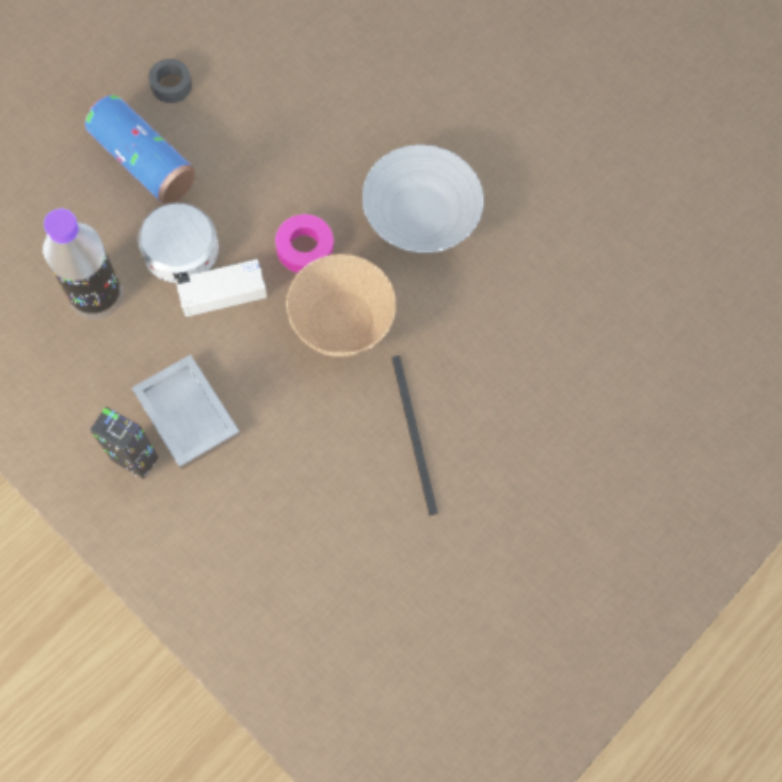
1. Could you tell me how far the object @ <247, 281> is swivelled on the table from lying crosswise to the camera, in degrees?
16
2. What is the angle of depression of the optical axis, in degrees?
70
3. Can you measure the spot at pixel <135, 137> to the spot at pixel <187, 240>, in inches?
5
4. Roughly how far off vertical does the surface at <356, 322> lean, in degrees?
90
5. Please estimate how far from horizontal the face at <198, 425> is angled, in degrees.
0
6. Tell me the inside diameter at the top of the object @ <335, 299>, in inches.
4
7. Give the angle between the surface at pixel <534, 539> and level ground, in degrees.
0
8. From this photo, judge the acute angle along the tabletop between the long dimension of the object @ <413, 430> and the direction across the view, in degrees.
77
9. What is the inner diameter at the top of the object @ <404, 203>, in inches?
5
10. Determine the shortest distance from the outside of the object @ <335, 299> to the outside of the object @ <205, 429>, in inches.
4
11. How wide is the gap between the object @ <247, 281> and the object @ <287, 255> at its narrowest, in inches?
1
